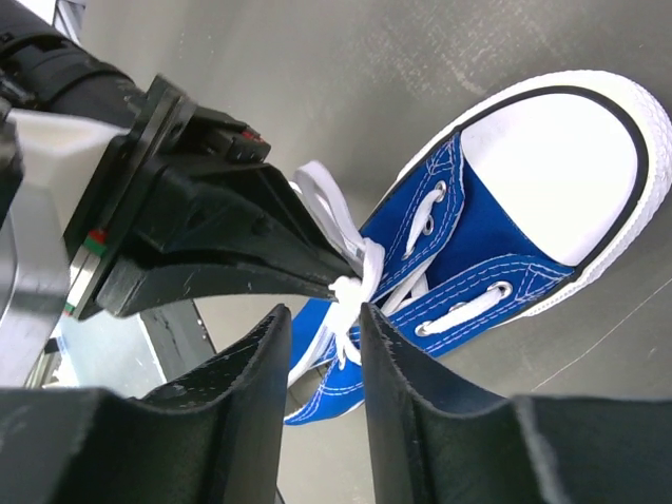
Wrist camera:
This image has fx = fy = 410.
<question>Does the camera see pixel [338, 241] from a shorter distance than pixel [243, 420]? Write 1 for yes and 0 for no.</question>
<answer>0</answer>
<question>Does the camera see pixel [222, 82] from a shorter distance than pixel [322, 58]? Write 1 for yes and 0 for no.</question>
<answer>0</answer>
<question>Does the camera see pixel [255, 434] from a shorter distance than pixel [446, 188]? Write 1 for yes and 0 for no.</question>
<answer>1</answer>
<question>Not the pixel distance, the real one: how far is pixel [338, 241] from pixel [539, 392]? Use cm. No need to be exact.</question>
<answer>12</answer>
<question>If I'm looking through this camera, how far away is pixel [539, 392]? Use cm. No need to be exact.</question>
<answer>20</answer>
